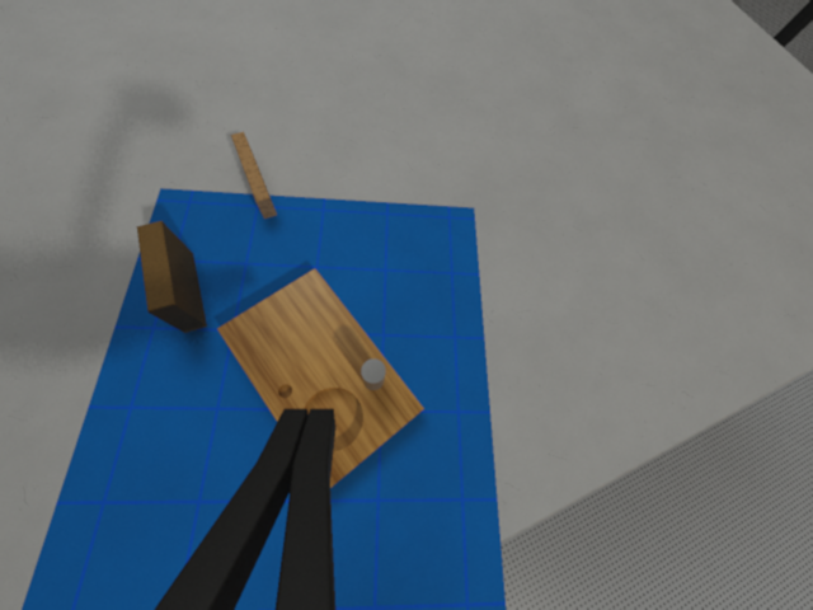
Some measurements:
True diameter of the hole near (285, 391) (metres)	0.010
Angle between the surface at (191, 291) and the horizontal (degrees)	90
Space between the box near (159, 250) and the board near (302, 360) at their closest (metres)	0.015
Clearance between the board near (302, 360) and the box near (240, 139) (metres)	0.073
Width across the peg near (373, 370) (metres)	0.016
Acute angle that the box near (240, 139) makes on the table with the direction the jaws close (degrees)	65
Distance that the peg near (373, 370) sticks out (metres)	0.034
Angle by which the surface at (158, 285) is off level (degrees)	0
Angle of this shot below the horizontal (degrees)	68
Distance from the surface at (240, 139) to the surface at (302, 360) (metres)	0.211
